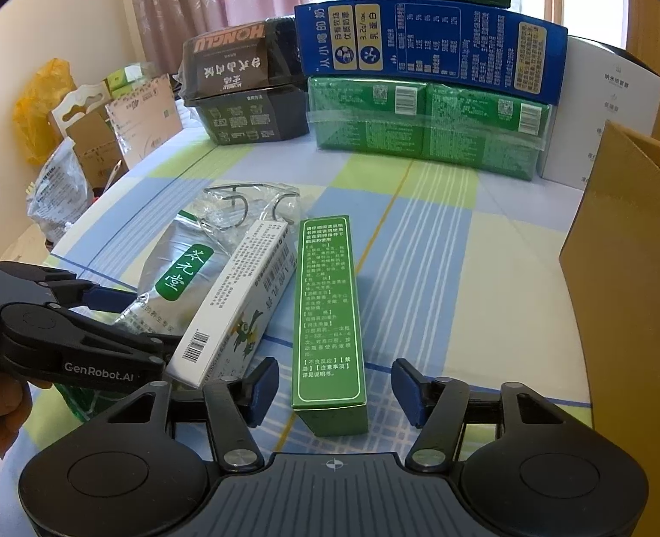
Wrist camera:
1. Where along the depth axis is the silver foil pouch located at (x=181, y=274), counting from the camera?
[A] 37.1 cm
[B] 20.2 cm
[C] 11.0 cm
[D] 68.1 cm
B
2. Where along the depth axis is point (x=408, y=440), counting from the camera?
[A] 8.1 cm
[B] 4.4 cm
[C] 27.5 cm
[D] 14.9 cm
D
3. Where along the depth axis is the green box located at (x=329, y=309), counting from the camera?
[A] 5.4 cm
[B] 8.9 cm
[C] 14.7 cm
C
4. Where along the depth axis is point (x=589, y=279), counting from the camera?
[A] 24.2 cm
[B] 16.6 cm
B
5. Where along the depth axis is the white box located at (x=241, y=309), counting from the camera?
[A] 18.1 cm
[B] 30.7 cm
A
